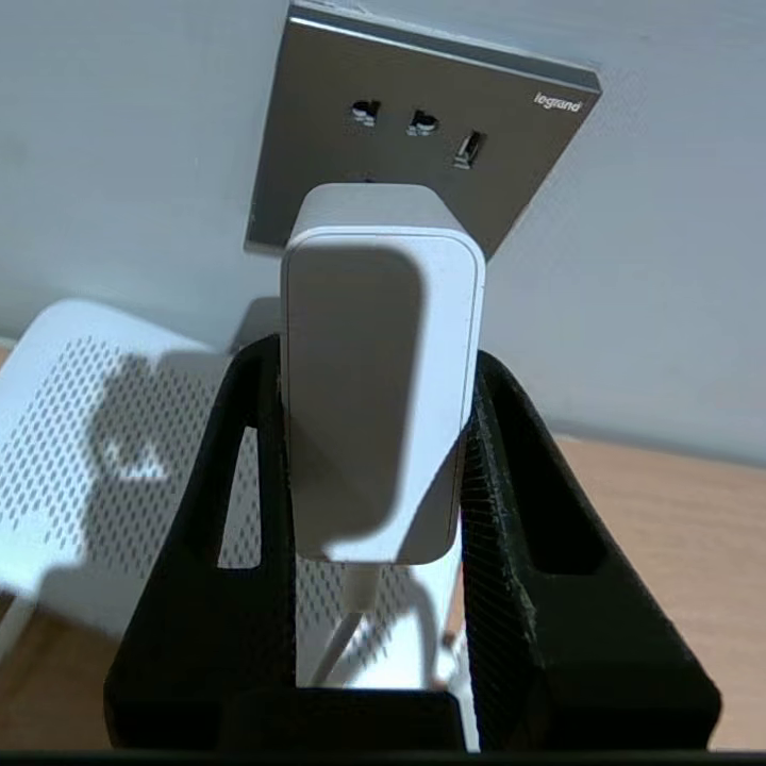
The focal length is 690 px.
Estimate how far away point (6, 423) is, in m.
0.27
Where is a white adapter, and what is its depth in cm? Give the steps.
Location: (385, 267)
Opposite edges: (281, 373), (473, 373)
Apparent size = 473 - 281 = 192 px
Real size: about 2.9 cm
Distance from the camera = focal length * real size / apparent size = 690 * 2.9 / 192 = 10.4 cm
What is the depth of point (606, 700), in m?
0.06
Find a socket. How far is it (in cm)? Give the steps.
Location: (404, 104)
Opposite edges: (266, 121), (546, 175)
Apparent size = sqrt((546 - 266)^2 + (175 - 121)^2) = 285 px
Real size: about 9.1 cm
Distance from the camera = focal length * real size / apparent size = 690 * 9.1 / 285 = 22.0 cm
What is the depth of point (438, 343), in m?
0.10
